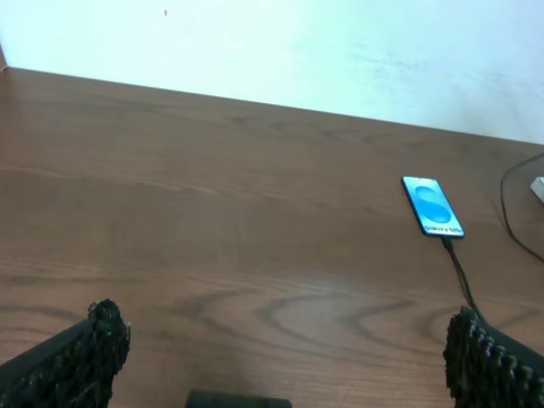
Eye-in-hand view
(1) How far is it from point (510, 179) over to point (435, 180)?
A: 21.2 cm B: 38.9 cm C: 11.5 cm
Solution: A
(2) Could you check which is nearer to the camera, point (435, 180) or point (440, 384)?
A: point (435, 180) B: point (440, 384)
Solution: B
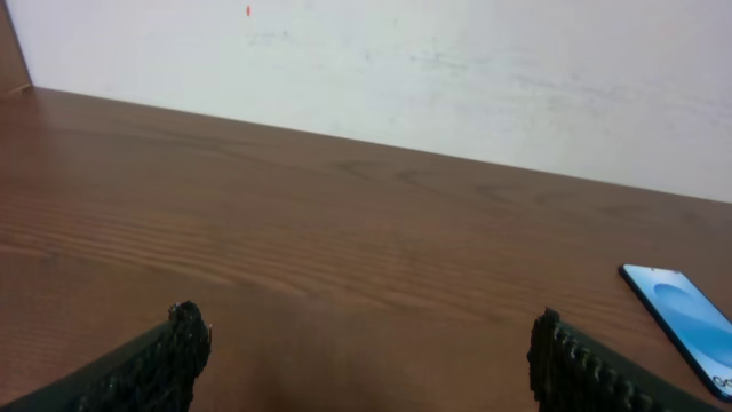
(3) How far is it from point (52, 259) over to point (2, 205)?
A: 5.2 cm B: 7.3 cm C: 3.7 cm D: 10.3 cm
Solution: D
(4) Could you check which is nearer to the camera, point (527, 334) or point (213, 396)?
A: point (527, 334) B: point (213, 396)
Solution: B
